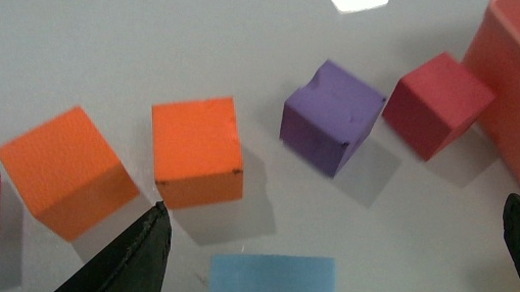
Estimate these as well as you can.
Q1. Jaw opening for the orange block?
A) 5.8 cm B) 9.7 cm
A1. A) 5.8 cm

